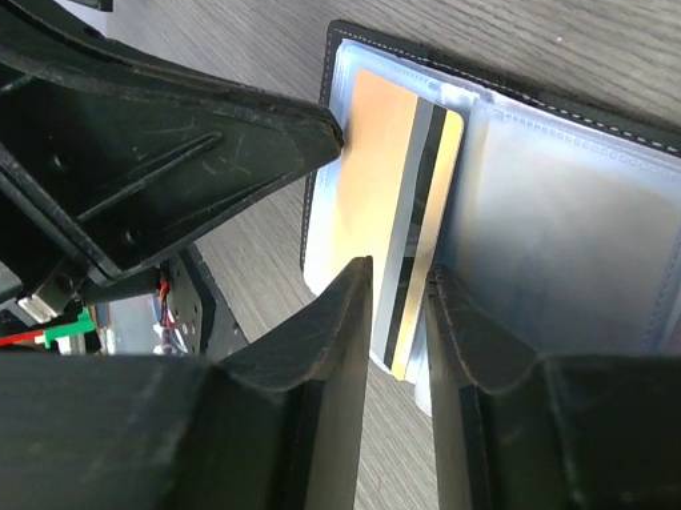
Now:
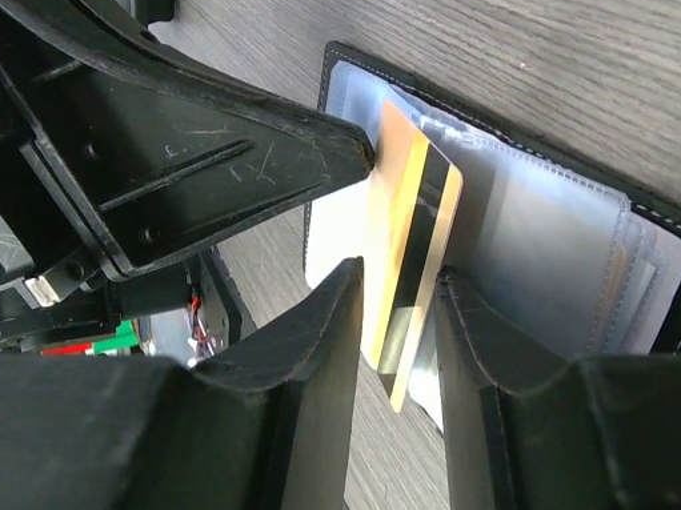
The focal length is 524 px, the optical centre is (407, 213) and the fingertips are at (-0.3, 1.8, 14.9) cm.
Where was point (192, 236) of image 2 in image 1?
[173, 232]
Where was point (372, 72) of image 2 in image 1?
[379, 48]
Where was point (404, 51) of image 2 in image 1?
[417, 22]
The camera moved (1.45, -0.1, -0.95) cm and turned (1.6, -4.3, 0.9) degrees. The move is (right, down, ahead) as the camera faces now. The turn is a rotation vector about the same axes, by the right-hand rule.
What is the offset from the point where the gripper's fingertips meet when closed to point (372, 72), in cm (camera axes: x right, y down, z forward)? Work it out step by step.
In image 1: (379, 48)
Lens distortion: small
Without the rotation = (379, 48) rotated by (-1.6, 4.3, -0.9) degrees = (416, 64)
Shift in x = 416 - 372 = 44 px
Pixels from centre = 416 - 407 = 9 px
Depth = (focal length × move right - pixels from centre × move ahead) / shift = (524 × 1.45 - 9 × (-0.95)) / 44 = (759.8 - (-8.55)) / 44 = 768.35 / 44 = 17.5 cm
Right of the camera = (x - centre x) × depth / focal length = (372 - 407) × 17.5 / 524 = -1.2 cm
Down from the camera = (y - centre y) × depth / focal length = (72 - 213) × 17.5 / 524 = -4.7 cm
From the fingertips = (right, down, depth) - fingertips = (-1.2, -4.7, 17.5) - (-0.3, 1.8, 14.9) = (-0.9, -6.5, 2.6) cm
Between the fingers? no
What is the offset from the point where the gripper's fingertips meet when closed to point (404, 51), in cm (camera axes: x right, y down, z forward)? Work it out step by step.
In image 1: (417, 22)
Lens distortion: small
Without the rotation = (417, 22) rotated by (-1.6, 4.3, -0.9) degrees = (453, 37)
Shift in x = 453 - 404 = 49 px
Pixels from centre = 453 - 407 = 46 px
Depth = (focal length × move right - pixels from centre × move ahead) / shift = (524 × 1.45 - 46 × (-0.95)) / 49 = (759.8 - (-43.7)) / 49 = 803.5 / 49 = 16.4 cm
Right of the camera = (x - centre x) × depth / focal length = (404 - 407) × 16.4 / 524 = -0.1 cm
Down from the camera = (y - centre y) × depth / focal length = (51 - 213) × 16.4 / 524 = -5.1 cm
From the fingertips = (right, down, depth) - fingertips = (-0.1, -5.1, 16.4) - (-0.3, 1.8, 14.9) = (0.2, -6.9, 1.5) cm
Between the fingers? no
